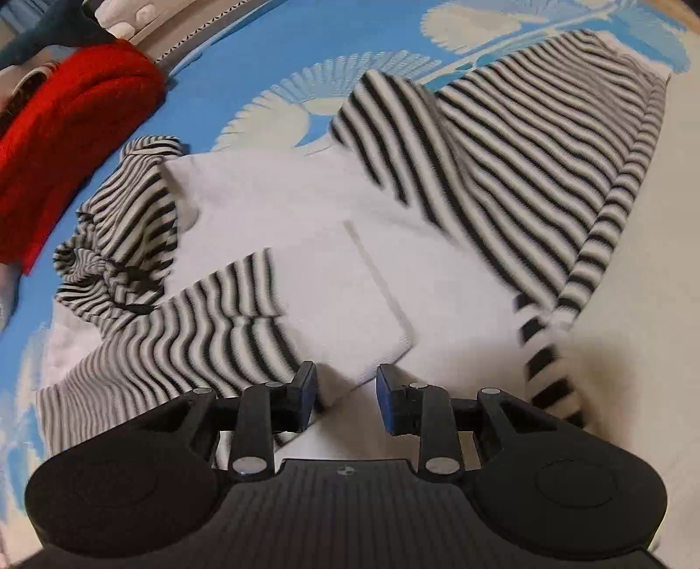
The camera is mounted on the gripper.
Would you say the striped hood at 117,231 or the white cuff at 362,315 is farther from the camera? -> The striped hood is the farther one.
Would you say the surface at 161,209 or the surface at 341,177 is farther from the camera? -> The surface at 161,209 is the farther one.
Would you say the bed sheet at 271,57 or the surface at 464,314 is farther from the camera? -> The bed sheet at 271,57 is the farther one.
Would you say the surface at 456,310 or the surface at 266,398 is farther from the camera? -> The surface at 456,310 is the farther one.
